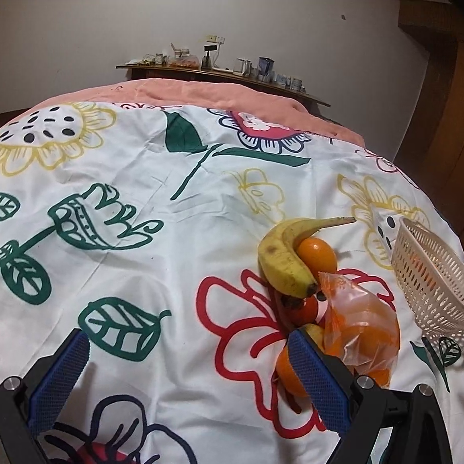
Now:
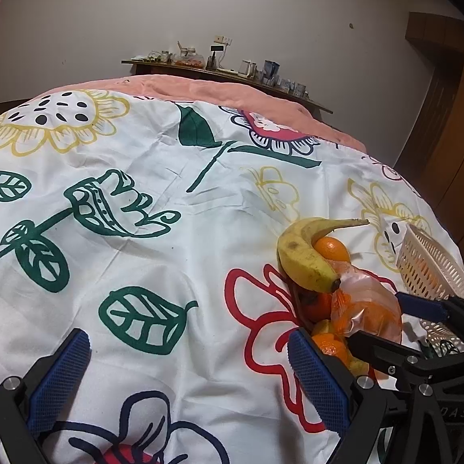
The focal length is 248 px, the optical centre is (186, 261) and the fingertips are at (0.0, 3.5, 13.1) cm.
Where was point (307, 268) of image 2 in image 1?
[282, 273]
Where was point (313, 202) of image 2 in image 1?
[299, 202]
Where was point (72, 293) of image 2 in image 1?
[54, 304]
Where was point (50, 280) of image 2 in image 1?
[32, 294]
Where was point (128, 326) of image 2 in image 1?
[105, 333]
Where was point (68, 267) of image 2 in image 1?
[51, 281]
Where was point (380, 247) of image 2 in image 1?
[371, 244]
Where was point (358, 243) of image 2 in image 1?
[347, 241]
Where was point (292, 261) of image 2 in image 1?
[269, 266]
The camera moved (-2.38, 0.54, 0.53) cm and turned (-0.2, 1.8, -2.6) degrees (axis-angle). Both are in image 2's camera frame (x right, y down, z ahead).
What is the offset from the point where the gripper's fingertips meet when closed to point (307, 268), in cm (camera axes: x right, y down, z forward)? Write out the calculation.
Match in image 1: (282, 273)
Lens distortion: too large to triangulate
Depth ~ 15.9 cm
Right of the camera ~ 8.5 cm
Down from the camera ~ 0.5 cm
Offset = (right, down, depth) - fingertips = (8.5, 0.5, 15.9) - (0.0, 3.5, 13.1) = (8.5, -3.0, 2.8) cm
Would the fingertips close on that exact spot? no
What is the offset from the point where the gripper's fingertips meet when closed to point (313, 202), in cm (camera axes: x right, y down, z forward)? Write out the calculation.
Match in image 1: (299, 202)
Lens distortion: too large to triangulate
Depth ~ 25.8 cm
Right of the camera ~ 14.9 cm
Down from the camera ~ -6.9 cm
Offset = (right, down, depth) - fingertips = (14.9, -6.9, 25.8) - (0.0, 3.5, 13.1) = (14.9, -10.4, 12.7) cm
Would the fingertips close on that exact spot? no
